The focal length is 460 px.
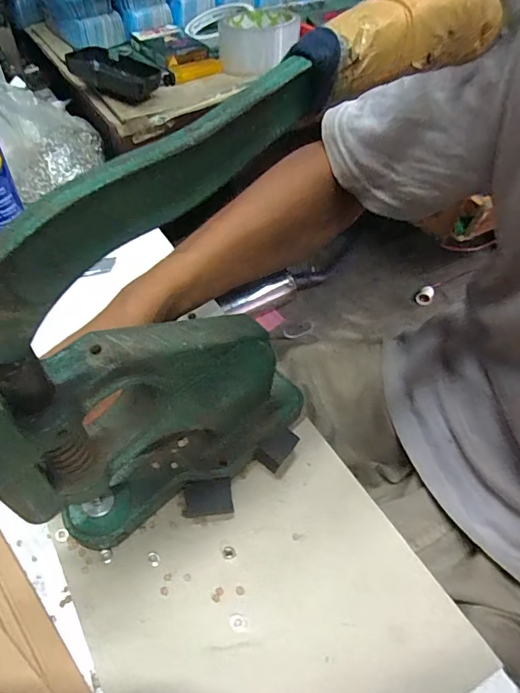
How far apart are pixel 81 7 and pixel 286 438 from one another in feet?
1.875

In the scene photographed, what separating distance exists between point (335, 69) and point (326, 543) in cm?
27.9

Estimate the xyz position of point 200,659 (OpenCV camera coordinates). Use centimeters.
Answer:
(-4.1, 18.7, 27.1)

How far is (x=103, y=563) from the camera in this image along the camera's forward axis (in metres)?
0.291

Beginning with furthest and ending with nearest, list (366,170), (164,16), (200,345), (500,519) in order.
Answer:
(164,16)
(500,519)
(366,170)
(200,345)

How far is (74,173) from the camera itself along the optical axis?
49.6 centimetres

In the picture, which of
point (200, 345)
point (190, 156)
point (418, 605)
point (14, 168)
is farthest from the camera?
point (14, 168)

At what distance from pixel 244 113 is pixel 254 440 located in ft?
0.751

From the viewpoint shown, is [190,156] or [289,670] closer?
[190,156]

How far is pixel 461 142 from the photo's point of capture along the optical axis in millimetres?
324

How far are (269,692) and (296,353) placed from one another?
0.973ft

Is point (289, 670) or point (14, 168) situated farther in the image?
point (14, 168)

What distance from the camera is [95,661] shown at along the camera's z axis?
0.260 meters

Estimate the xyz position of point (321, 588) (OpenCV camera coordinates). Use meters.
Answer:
(0.033, 0.155, 0.305)

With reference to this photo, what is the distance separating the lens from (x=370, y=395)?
487 millimetres

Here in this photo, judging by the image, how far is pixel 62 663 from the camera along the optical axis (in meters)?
0.257

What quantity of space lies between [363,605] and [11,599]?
222 millimetres

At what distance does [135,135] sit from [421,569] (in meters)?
0.468

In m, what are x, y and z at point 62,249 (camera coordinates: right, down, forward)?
(-0.067, -0.032, 0.139)

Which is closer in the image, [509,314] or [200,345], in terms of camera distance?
[200,345]

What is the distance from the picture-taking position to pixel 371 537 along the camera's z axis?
1.072 feet

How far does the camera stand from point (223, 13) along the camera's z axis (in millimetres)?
612

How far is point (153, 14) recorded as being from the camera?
0.574 m
